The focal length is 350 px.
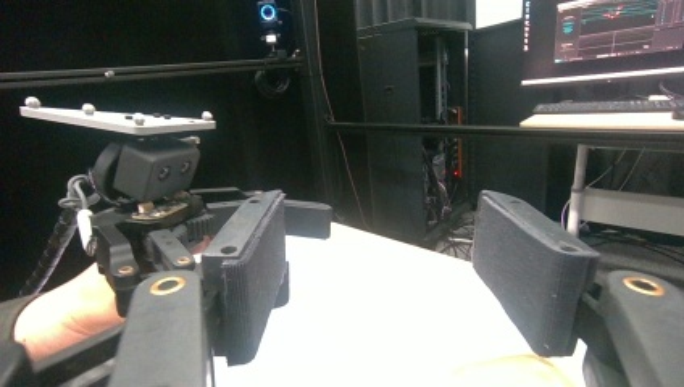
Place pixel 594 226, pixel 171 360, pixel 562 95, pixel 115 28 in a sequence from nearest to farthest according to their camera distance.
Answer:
pixel 171 360 → pixel 115 28 → pixel 562 95 → pixel 594 226

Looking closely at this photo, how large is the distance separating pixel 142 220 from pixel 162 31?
1.23m

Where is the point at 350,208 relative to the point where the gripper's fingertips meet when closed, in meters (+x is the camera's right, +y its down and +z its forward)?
(0.038, 0.074, 1.706)

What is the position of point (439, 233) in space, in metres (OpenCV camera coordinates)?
(0.547, 0.223, 1.964)

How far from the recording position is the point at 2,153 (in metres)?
0.93

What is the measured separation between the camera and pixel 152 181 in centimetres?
19.2

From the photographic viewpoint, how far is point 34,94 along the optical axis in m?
0.95

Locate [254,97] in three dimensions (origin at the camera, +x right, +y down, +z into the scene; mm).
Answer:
(-366, -399, 1459)

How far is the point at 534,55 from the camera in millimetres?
1443

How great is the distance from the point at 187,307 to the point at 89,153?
4.137 ft

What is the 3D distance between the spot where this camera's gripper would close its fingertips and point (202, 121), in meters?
0.15

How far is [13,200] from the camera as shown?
3.155 ft

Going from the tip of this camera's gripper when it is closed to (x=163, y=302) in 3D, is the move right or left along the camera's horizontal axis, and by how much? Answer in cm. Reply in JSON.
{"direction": "left", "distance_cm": 4.1}

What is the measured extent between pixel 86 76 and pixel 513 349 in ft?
3.91

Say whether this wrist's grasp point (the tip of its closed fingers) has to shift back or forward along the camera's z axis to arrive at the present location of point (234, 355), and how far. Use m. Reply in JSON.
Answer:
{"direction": "back", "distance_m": 0.039}

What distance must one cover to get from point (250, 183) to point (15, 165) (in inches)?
29.36

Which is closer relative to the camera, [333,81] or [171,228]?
[171,228]

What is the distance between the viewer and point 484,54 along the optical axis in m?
1.96

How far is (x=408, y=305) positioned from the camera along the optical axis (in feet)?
1.48

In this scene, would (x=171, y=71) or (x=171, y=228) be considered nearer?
(x=171, y=228)

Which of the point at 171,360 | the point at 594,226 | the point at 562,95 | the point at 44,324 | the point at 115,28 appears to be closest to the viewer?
the point at 171,360

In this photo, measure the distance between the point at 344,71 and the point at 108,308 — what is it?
149.4 centimetres

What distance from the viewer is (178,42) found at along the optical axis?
1208 millimetres

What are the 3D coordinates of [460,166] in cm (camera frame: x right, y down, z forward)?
(74.5, -16.5, 220.1)

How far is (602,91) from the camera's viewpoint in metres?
1.51

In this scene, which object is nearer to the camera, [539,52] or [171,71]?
[171,71]

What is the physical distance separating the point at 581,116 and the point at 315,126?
103.7 cm
